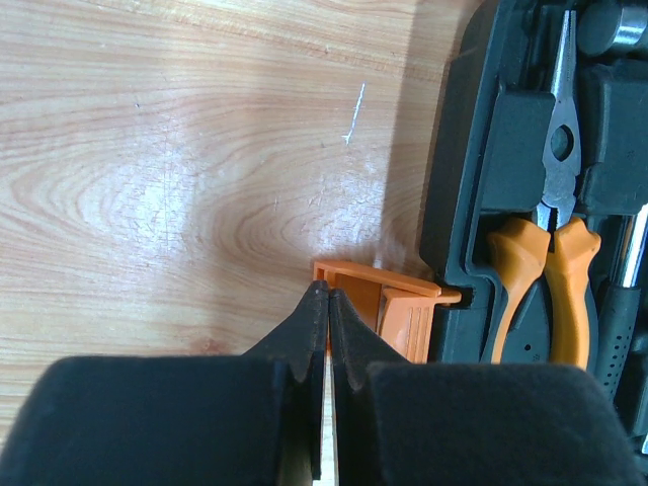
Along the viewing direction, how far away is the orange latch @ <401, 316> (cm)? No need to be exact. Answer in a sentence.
Relative to the camera, the orange latch @ <401, 316> sits at a depth of 13cm.
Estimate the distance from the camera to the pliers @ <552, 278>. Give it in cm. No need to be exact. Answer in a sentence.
The pliers @ <552, 278> have a depth from the camera of 15cm.
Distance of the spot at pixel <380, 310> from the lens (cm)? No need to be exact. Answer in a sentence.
Seen from the camera, the spot at pixel <380, 310> lies at a depth of 13cm.
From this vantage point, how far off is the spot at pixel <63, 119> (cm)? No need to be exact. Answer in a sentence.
The spot at pixel <63, 119> has a depth from the camera of 12cm.
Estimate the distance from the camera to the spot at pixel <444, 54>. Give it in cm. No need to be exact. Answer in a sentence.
The photo places the spot at pixel <444, 54> at a depth of 14cm.
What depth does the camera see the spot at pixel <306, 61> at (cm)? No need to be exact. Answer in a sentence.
Judging by eye, the spot at pixel <306, 61> is 13cm from the camera.
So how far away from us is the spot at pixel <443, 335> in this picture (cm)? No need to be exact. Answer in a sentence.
Measured from the camera, the spot at pixel <443, 335> is 14cm away.
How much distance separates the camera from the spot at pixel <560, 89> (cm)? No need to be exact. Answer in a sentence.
The spot at pixel <560, 89> has a depth from the camera of 13cm.
